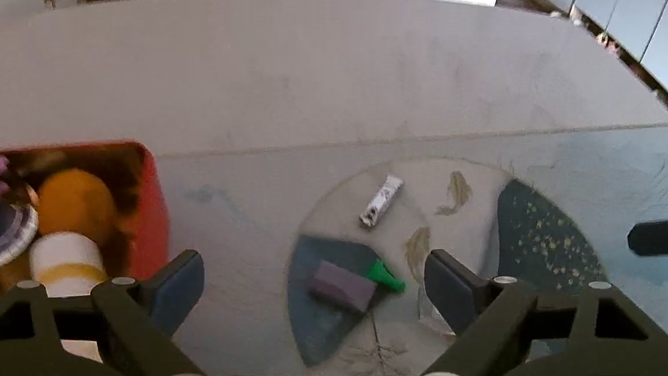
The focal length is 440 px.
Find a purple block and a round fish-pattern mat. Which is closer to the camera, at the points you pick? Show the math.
Purple block: pixel (342, 285), depth ≈ 25.3 cm
Round fish-pattern mat: pixel (540, 230), depth ≈ 30.8 cm
Comparison: 25.3 < 30.8
Answer: purple block
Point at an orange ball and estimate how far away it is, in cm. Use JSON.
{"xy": [76, 197], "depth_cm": 22.4}
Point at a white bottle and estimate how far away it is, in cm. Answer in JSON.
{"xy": [65, 260], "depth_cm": 20.1}
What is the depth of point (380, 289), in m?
0.265
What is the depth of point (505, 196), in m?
0.331
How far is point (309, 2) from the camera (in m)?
0.548
